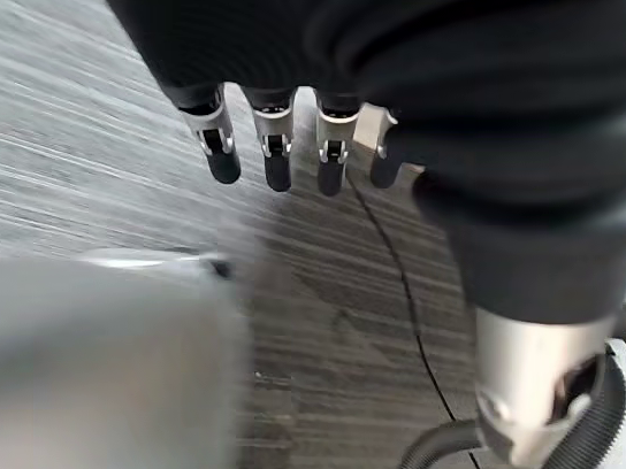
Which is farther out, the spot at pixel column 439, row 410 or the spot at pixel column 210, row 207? The spot at pixel column 439, row 410.
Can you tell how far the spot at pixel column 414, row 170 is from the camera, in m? 0.804m.
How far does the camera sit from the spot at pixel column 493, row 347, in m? 0.066m.
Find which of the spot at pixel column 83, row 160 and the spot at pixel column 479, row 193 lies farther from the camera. The spot at pixel column 83, row 160.
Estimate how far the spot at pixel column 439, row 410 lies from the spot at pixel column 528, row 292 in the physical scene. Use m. 0.864m.
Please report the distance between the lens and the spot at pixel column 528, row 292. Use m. 0.058m.
